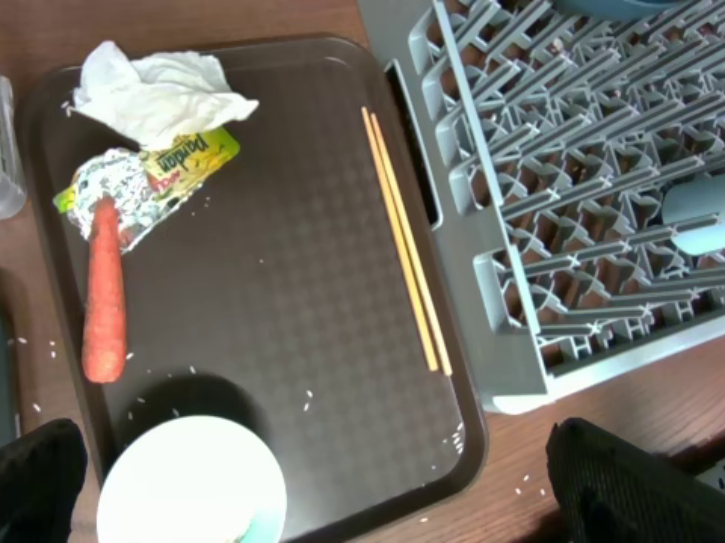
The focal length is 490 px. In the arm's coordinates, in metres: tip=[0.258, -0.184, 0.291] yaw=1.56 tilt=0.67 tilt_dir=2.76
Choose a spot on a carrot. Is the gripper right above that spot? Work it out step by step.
Carrot: pixel (104, 294)
Spot straight below the gripper: (211, 375)
Gap right in the picture: about -0.077 m
Gap up in the picture: about 0.057 m
Picture right, in the arm's axes = (cos(yaw), sin(yaw)) = (cos(1.56), sin(1.56)) = (0.011, 1.000)
Picture up, in the arm's axes = (-sin(yaw), cos(yaw)) = (-1.000, 0.011)
Move = gap right * picture right + gap up * picture up = -0.077 * (0.011, 1.000) + 0.057 * (-1.000, 0.011) = (-0.058, -0.076) m
New position = tip + move = (0.258, -0.184) + (-0.058, -0.076) = (0.200, -0.260) m
Distance to move = sqrt((-0.058)^2 + (-0.076)^2) = 0.096 m
Lined up (within 0.02 m)? 0.096 >= 0.02, so no
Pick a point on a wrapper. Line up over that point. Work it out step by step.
Wrapper: pixel (157, 172)
Spot straight below the gripper: (211, 375)
Gap right in the picture: about -0.048 m
Gap up in the picture: about 0.151 m
Picture right, in the arm's axes = (cos(yaw), sin(yaw)) = (cos(1.56), sin(1.56)) = (0.011, 1.000)
Picture up, in the arm's axes = (-sin(yaw), cos(yaw)) = (-1.000, 0.011)
Move = gap right * picture right + gap up * picture up = -0.048 * (0.011, 1.000) + 0.151 * (-1.000, 0.011) = (-0.152, -0.046) m
New position = tip + move = (0.258, -0.184) + (-0.152, -0.046) = (0.106, -0.230) m
Distance to move = sqrt((-0.152)^2 + (-0.046)^2) = 0.159 m
Already lined up (within 0.02 m)? 0.159 >= 0.02, so no
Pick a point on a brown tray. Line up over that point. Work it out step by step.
Brown tray: pixel (316, 272)
Spot straight below the gripper: (211, 375)
Gap right in the picture: about 0.081 m
Gap up in the picture: about 0.084 m
Picture right, in the arm's axes = (cos(yaw), sin(yaw)) = (cos(1.56), sin(1.56)) = (0.011, 1.000)
Picture up, in the arm's axes = (-sin(yaw), cos(yaw)) = (-1.000, 0.011)
Move = gap right * picture right + gap up * picture up = 0.081 * (0.011, 1.000) + 0.084 * (-1.000, 0.011) = (-0.083, 0.082) m
New position = tip + move = (0.258, -0.184) + (-0.083, 0.082) = (0.175, -0.102) m
Distance to move = sqrt((-0.083)^2 + 0.082^2) = 0.117 m
Already lined up (within 0.02 m)? 0.117 >= 0.02, so no
